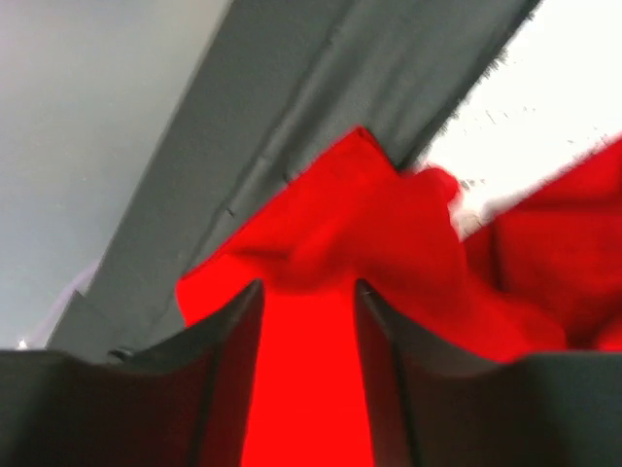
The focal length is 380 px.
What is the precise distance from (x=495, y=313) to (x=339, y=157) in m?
0.101

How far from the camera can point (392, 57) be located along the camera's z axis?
17.5 centimetres

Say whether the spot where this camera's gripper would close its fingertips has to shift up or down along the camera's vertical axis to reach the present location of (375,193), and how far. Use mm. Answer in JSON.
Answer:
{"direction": "up", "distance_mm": 40}

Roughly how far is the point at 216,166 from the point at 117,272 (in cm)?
10.5

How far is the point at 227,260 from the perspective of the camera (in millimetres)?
212

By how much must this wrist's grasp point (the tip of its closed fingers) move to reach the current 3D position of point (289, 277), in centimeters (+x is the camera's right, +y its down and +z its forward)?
(-0.9, -0.1, 2.9)

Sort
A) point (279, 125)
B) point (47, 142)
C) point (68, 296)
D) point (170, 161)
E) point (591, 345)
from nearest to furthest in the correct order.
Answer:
point (591, 345), point (279, 125), point (170, 161), point (47, 142), point (68, 296)

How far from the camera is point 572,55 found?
0.155 m

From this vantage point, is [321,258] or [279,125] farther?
[279,125]

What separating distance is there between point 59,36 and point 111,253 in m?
0.134

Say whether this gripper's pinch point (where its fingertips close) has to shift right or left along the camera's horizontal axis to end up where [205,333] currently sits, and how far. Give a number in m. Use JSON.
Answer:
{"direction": "left", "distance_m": 0.024}

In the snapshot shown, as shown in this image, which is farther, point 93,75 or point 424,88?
point 93,75

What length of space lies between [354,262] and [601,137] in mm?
116

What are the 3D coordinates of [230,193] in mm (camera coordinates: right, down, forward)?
(-45, -25, 213)

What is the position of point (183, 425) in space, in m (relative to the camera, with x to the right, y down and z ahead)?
(-0.021, 0.030, 0.061)

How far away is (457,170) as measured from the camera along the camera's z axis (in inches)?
6.97

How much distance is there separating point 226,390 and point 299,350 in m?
0.095

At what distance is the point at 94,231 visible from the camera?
0.248m

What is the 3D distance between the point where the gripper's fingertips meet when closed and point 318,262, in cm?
2.5

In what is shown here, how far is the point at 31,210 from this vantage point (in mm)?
262

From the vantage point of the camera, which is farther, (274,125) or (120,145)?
(120,145)

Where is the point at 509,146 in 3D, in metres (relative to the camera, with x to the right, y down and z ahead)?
(0.088, -0.041, 0.169)

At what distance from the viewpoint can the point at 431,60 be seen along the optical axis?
17.1 centimetres

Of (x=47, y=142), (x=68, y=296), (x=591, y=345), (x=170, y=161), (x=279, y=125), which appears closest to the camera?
(x=591, y=345)

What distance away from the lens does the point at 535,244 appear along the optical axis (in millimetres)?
162

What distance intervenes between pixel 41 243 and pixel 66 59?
12.5 centimetres

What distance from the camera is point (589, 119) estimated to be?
15.8cm
